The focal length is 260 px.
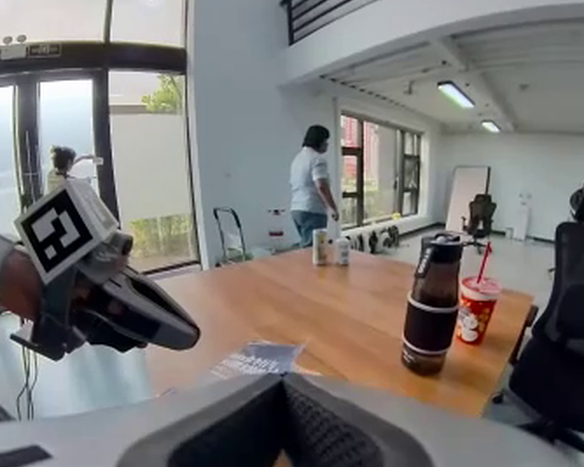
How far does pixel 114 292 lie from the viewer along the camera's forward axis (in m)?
0.20

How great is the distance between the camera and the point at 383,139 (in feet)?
17.95

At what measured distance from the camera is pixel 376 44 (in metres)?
2.15

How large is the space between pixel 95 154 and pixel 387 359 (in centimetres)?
318.0

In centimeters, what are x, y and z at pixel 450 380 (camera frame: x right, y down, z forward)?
(29.6, 26.8, 40.9)

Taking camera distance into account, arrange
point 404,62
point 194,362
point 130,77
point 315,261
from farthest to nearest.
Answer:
point 404,62 → point 130,77 → point 315,261 → point 194,362

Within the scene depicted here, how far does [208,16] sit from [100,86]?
1.51 m

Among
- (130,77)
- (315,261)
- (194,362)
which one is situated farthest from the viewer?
(130,77)

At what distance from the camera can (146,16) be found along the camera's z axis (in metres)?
2.40

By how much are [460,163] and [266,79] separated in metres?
5.37

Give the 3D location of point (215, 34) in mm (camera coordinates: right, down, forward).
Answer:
(-890, -2413, 2705)

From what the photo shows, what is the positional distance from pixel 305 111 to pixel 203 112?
1.53m

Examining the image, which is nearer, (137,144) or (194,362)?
(194,362)

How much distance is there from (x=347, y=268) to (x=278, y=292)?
1.126ft

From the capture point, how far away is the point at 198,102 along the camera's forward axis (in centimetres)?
275.6

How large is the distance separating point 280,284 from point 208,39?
3.19 m

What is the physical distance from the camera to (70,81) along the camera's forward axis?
2.10 m

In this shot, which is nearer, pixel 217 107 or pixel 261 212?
pixel 217 107

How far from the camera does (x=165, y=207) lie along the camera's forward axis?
298.8cm

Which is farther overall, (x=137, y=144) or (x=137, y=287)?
(x=137, y=144)

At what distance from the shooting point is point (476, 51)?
2.38 m

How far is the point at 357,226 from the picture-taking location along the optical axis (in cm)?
524.9

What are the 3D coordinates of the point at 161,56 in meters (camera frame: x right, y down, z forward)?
(-1.505, -2.098, 2.601)
